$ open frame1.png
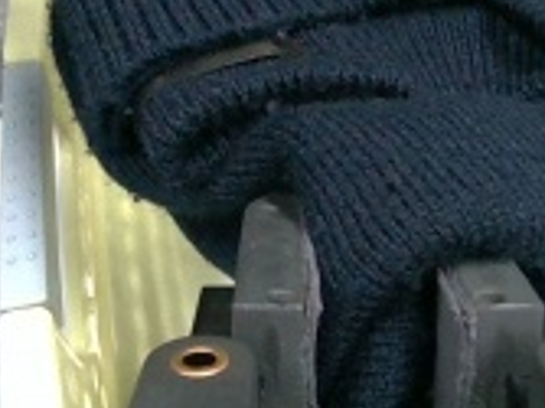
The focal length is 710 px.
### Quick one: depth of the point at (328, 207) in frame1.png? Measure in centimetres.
8.9

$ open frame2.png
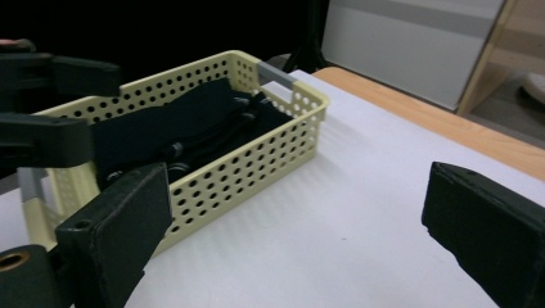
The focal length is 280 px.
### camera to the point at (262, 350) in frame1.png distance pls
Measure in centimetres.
7.7

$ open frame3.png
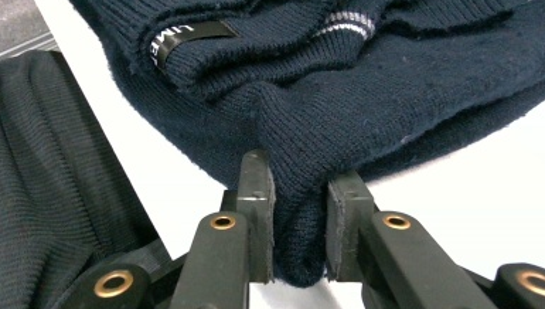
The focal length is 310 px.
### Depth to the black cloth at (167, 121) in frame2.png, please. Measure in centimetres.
35.6

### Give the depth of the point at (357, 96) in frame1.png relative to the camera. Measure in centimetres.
10.2

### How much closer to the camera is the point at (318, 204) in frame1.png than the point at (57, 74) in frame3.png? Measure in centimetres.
17.1

